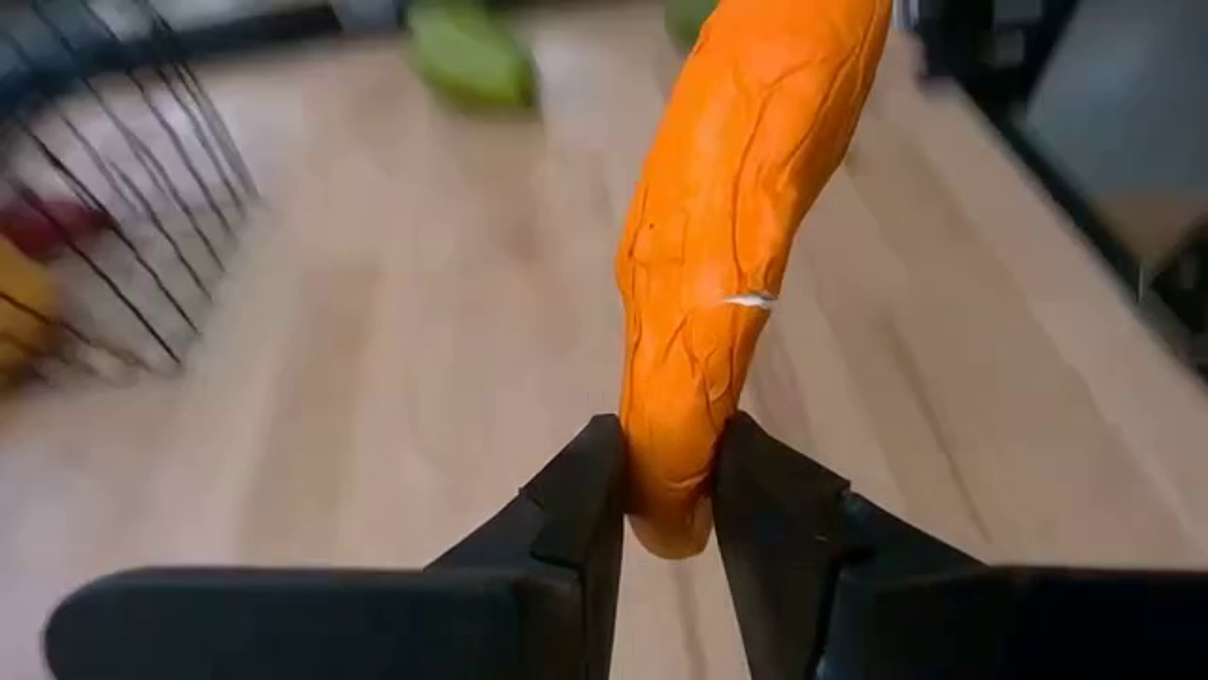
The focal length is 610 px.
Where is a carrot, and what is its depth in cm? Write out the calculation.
Location: (769, 93)
Edge pixels: (625, 224), (779, 279)
Apparent size = sqrt((779 - 625)**2 + (279 - 224)**2) = 164 px
Physical size ~ 2.7 cm
Distance = focal length * physical size / apparent size = 610 * 2.7 / 164 = 10.0 cm
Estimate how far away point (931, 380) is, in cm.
26.2
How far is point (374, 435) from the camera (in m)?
0.28
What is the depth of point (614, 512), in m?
0.08
